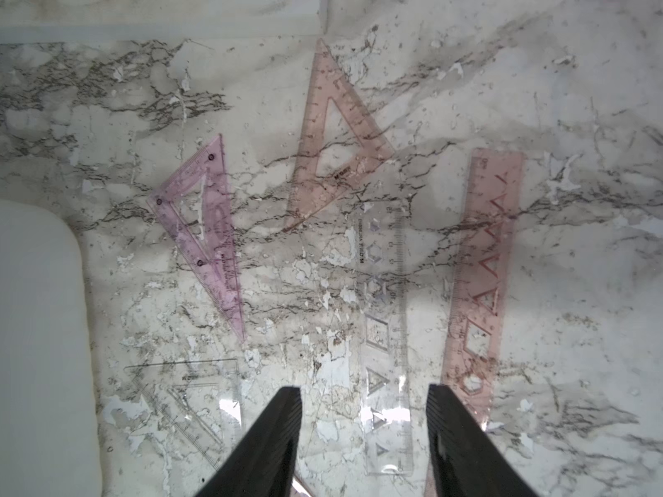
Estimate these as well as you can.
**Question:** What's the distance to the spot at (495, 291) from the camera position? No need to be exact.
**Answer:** 16 cm.

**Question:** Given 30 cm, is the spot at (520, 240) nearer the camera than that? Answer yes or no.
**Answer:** Yes.

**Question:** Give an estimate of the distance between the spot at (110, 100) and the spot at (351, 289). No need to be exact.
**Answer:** 22 cm.

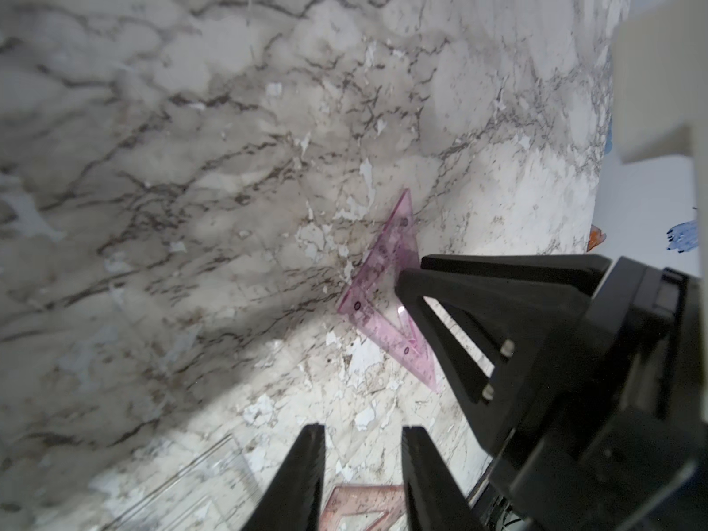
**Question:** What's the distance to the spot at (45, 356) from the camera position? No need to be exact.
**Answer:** 7 cm.

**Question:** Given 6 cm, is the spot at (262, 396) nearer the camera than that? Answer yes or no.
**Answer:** No.

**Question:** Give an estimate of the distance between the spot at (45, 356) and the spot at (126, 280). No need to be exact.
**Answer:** 2 cm.

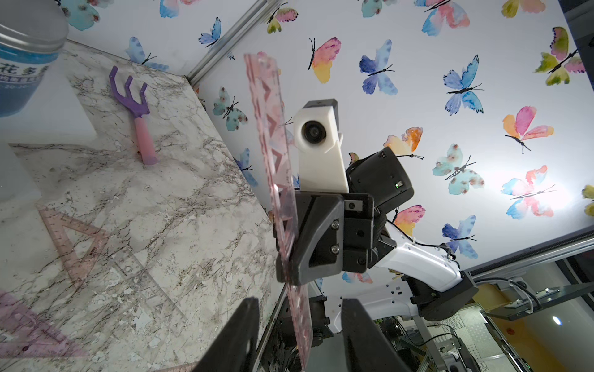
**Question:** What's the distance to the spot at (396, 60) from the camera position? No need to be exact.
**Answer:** 63 cm.

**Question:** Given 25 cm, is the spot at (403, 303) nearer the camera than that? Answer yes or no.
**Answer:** No.

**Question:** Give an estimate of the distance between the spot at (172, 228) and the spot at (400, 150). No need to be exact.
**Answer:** 67 cm.

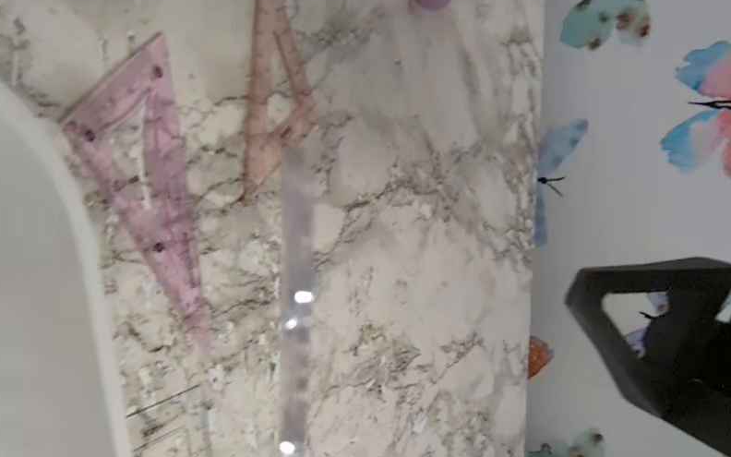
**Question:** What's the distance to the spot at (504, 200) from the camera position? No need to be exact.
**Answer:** 67 cm.

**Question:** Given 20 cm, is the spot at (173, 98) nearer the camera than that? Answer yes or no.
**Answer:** No.

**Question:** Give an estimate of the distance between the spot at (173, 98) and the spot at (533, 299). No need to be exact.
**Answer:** 63 cm.

